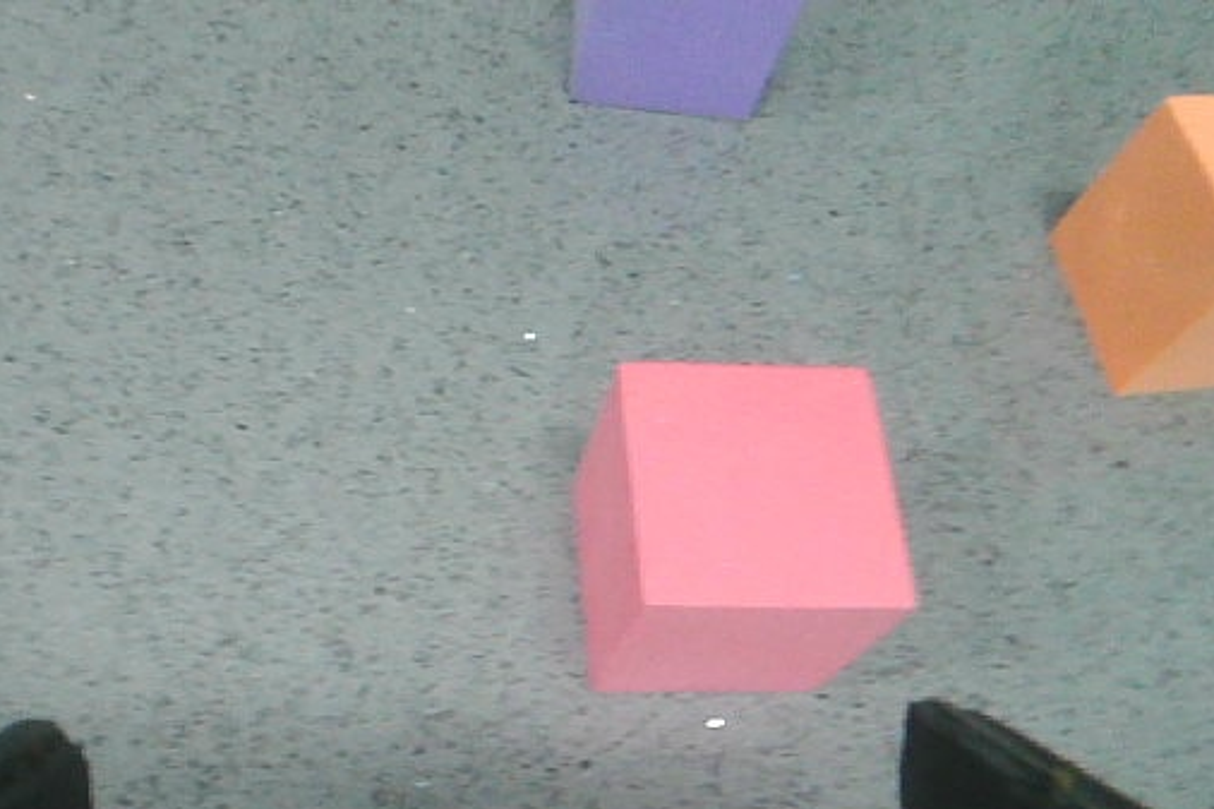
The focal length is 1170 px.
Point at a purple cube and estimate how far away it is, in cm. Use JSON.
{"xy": [682, 54], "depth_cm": 36.4}
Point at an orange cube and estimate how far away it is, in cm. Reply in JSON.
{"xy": [1176, 246], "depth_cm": 32.9}
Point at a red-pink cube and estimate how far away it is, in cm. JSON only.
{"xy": [742, 517], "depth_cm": 25.4}
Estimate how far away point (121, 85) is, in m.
0.365
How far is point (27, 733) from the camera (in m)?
0.101
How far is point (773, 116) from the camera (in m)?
0.392
